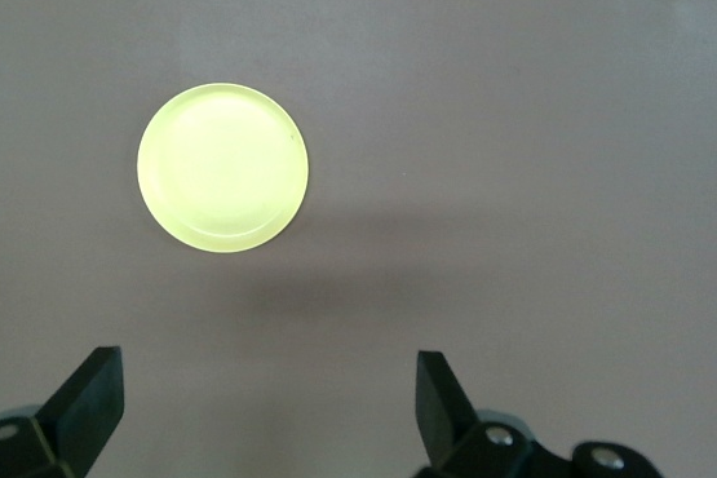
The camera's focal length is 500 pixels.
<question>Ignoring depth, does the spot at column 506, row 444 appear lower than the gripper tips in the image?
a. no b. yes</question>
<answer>b.</answer>
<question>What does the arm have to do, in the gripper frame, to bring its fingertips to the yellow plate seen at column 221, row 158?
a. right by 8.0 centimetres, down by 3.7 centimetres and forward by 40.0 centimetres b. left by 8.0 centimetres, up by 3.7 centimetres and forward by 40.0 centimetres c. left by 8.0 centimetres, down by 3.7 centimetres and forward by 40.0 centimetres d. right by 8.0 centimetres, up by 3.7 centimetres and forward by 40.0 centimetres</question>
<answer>b.</answer>
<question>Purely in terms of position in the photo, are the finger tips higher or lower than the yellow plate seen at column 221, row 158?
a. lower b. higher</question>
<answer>a.</answer>
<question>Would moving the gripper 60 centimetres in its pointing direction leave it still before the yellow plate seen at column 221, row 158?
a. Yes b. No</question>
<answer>b.</answer>
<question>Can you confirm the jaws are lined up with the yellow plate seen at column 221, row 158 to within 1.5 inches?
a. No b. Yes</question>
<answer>a.</answer>
